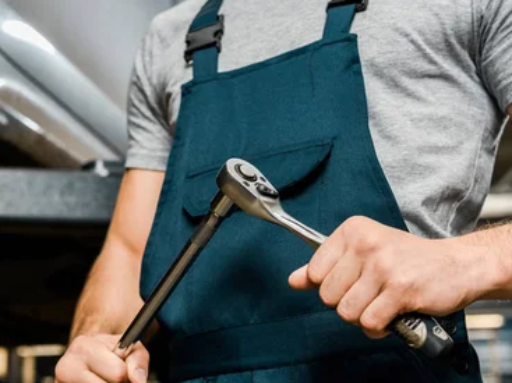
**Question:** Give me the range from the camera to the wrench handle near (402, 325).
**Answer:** 4.3 ft.

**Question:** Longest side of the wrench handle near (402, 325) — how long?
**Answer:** 0.7 ft.

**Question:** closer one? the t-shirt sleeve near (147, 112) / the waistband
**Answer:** The waistband.

